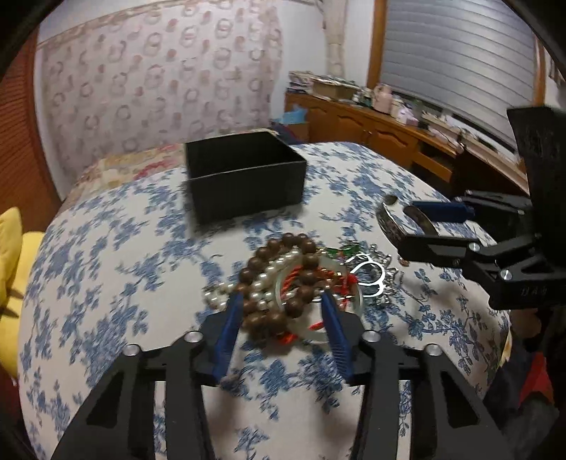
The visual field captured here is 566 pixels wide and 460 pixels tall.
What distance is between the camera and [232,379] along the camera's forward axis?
4.70 inches

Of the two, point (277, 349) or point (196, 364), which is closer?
point (196, 364)

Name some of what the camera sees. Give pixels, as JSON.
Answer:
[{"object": "wooden bead bracelet", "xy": [279, 280]}]

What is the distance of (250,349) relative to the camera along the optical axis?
13.6 cm

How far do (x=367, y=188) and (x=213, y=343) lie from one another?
1.005ft

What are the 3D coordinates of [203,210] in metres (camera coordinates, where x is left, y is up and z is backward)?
(0.081, 0.031, -0.212)

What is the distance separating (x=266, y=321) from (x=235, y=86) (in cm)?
218.1

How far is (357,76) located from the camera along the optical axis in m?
1.548

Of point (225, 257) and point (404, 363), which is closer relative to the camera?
point (404, 363)

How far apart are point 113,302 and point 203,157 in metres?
0.228

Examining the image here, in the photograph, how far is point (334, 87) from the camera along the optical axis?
1.404m

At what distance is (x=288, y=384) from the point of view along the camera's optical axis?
12.0 centimetres

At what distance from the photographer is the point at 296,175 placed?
23.1 cm

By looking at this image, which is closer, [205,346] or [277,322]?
[205,346]

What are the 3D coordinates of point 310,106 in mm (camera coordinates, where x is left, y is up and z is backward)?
(-248, 1221, -1707)

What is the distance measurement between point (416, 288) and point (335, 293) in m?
0.089

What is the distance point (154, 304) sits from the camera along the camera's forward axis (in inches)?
6.01

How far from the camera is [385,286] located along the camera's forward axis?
0.175 meters
